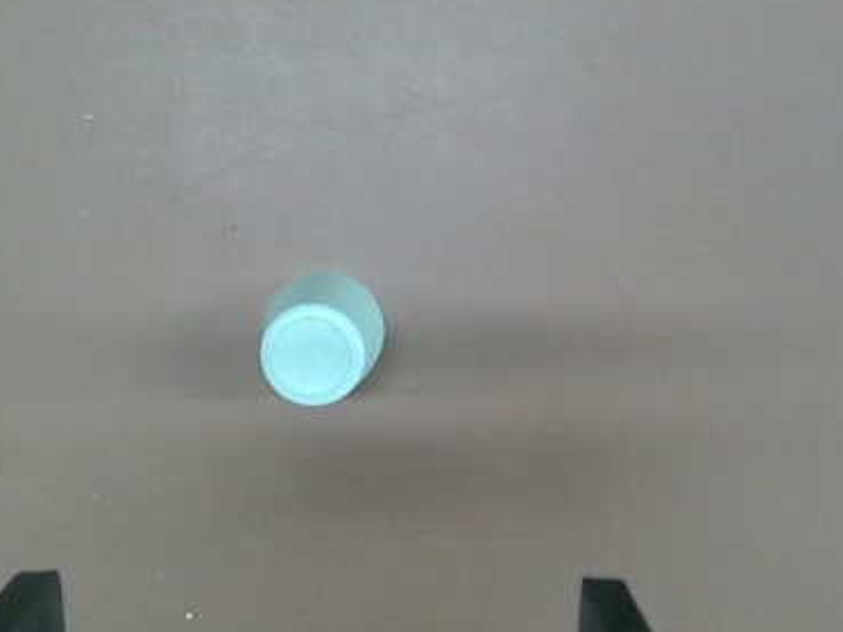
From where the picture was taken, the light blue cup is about 46.9 cm away.
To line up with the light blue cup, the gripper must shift left.
